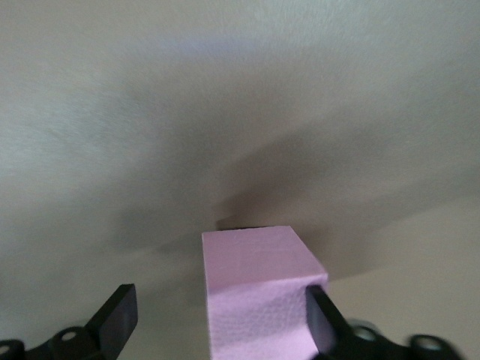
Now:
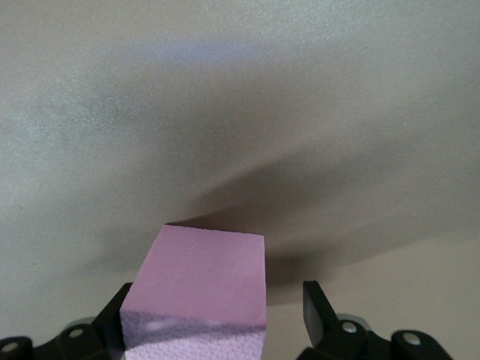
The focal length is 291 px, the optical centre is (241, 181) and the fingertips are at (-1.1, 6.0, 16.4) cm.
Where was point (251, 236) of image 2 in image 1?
[280, 227]
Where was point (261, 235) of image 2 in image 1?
[287, 225]
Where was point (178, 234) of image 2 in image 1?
[219, 236]
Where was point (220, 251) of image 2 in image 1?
[262, 240]
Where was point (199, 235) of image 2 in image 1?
[237, 234]
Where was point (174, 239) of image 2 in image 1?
[219, 240]
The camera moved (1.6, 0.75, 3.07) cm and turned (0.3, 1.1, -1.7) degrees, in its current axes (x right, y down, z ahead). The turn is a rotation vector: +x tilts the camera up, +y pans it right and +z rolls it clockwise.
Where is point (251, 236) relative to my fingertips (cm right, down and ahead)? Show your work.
In image 1: (280, 227)
Lens distortion: small
Without the rotation = (280, 227) rotated by (-0.3, -1.1, 1.7) degrees = (273, 230)
Parallax in x = 273 - 251 = 22 px
Pixels from centre = 273 - 241 = 32 px
Depth = (focal length * move right - pixels from centre * move ahead) / parallax = (291 * 1.6 - 32 * 3.07) / 22 = (465.6 - 98.24) / 22 = 367.36 / 22 = 16.7 cm
Right of the camera = (x - centre x) * depth / focal length = (251 - 241) * 16.7 / 291 = 0.6 cm
Down from the camera = (y - centre y) * depth / focal length = (236 - 181) * 16.7 / 291 = 3.2 cm
Offset = (right, down, depth) - fingertips = (0.6, 3.2, 16.7) - (-1.1, 6.0, 16.4) = (1.7, -2.8, 0.3) cm
Would the fingertips close on that exact spot? no
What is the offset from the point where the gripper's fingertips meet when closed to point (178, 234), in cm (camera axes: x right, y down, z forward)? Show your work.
In image 1: (219, 236)
Lens distortion: small
Without the rotation = (219, 236) rotated by (-0.3, -1.1, 1.7) degrees = (212, 237)
Parallax in x = 212 - 178 = 34 px
Pixels from centre = 212 - 241 = -29 px
Depth = (focal length * move right - pixels from centre * move ahead) / parallax = (291 * 1.6 - (-29) * 3.07) / 34 = (465.6 - (-89.03)) / 34 = 554.63 / 34 = 16.3 cm
Right of the camera = (x - centre x) * depth / focal length = (178 - 241) * 16.3 / 291 = -3.5 cm
Down from the camera = (y - centre y) * depth / focal length = (234 - 181) * 16.3 / 291 = 3.0 cm
Offset = (right, down, depth) - fingertips = (-3.5, 3.0, 16.3) - (-1.1, 6.0, 16.4) = (-2.4, -3.0, -0.1) cm
Would the fingertips close on that exact spot? no
